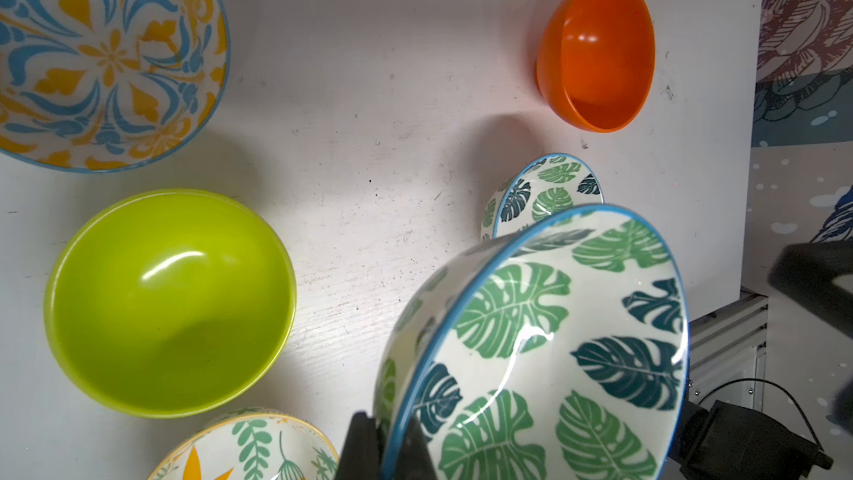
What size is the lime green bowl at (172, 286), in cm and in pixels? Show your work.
Physical size ≈ 11.0 cm
Opposite edges: (170, 189), (170, 417)
Size in the image = 417 - 189 = 228 px
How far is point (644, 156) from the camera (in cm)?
39.7
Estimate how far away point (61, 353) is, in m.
0.164
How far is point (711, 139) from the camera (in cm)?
44.5
